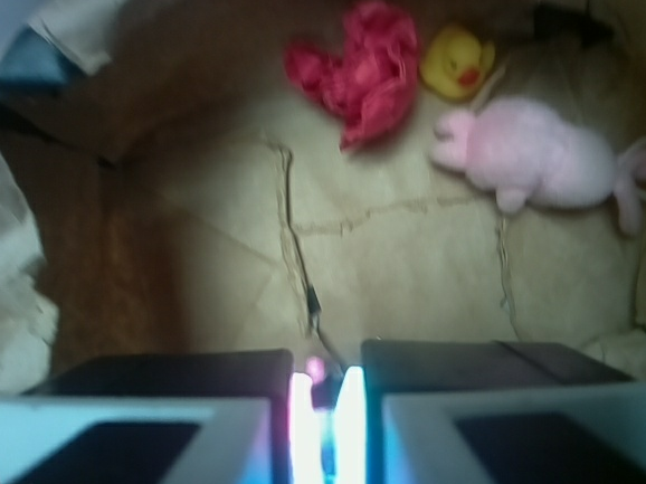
Can you see whether pixel <10, 350> or pixel <544, 217> is farther from the camera? Format: JSON
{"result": "pixel <544, 217>"}
What is the depth value of pixel <610, 222>, in m? Format: JSON
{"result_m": 0.172}
quick check: pixel <456, 240> or pixel <94, 126> closer to cam? Format: JSON
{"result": "pixel <94, 126>"}
So is pixel <598, 292> further from the camera than 0.11 m, would you say? Format: JSON
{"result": true}
How far from the camera would you say pixel <596, 316> is, in m? Format: JSON
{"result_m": 0.172}
Between pixel <94, 126> and pixel <10, 350>, what's the distance, in m? Format: JSON
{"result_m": 0.108}
